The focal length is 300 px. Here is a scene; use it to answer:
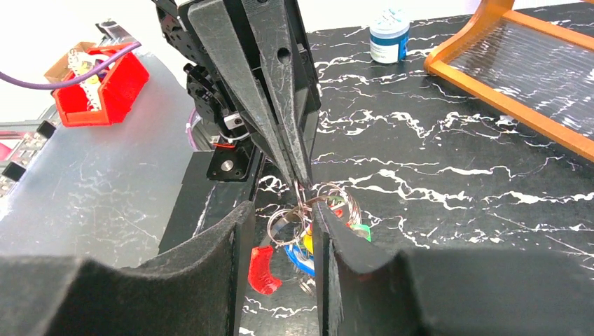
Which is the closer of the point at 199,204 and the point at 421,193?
the point at 421,193

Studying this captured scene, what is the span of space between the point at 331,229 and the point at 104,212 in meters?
0.514

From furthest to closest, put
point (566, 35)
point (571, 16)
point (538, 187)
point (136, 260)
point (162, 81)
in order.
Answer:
point (162, 81), point (571, 16), point (566, 35), point (136, 260), point (538, 187)

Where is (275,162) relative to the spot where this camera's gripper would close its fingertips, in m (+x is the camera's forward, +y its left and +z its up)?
(0.049, 0.006, 0.023)

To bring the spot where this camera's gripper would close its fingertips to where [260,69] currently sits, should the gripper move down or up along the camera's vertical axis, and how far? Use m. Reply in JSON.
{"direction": "up", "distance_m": 0.080}

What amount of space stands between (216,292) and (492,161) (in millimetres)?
418

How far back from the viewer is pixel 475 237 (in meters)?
0.346

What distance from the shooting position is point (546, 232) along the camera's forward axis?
13.07 inches

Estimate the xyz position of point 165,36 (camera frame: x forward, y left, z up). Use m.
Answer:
(0.323, 0.141, 0.145)

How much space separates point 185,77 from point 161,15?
0.105m

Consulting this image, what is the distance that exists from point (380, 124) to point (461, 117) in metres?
0.115

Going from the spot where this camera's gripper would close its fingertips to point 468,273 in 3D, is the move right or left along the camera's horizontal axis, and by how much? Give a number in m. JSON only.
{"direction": "right", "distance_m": 0.026}

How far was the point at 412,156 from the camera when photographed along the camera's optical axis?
422 millimetres

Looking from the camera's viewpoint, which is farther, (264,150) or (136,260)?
(136,260)

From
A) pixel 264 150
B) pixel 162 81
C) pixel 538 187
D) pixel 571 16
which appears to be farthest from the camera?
pixel 162 81

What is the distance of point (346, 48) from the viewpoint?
0.582 metres

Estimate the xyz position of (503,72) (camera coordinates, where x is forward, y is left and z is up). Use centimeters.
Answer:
(45.5, -31.1, 14.9)

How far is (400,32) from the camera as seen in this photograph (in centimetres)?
48.6

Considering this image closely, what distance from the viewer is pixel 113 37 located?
81.5cm

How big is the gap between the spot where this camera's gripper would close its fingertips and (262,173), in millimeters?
318

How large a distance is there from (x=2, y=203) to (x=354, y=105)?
0.674 m

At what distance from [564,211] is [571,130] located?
4.75 inches

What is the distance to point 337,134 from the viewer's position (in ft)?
1.550

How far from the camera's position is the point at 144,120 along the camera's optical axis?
0.602 metres

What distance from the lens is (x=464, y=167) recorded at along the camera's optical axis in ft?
1.299

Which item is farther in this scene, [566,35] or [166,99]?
[166,99]

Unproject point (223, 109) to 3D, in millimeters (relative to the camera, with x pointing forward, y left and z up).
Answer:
(416, 101, 84)
